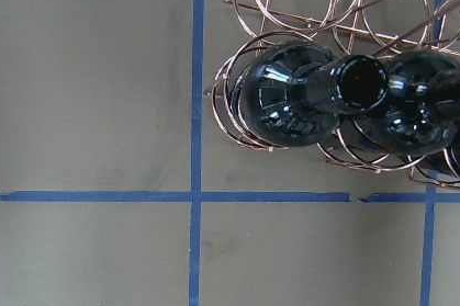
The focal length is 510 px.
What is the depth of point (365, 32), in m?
0.487
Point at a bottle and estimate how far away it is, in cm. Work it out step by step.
Pixel: (293, 92)
Opposite edges: (282, 45), (331, 129)
Apparent size = √((331 − 282)² + (129 − 45)²) = 97 px
Actual size ≈ 6.4 cm
Depth = focal length × actual size ÷ apparent size = 510 × 6.4 ÷ 97 = 33.6 cm
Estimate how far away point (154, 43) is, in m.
0.481
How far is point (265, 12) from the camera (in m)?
0.468
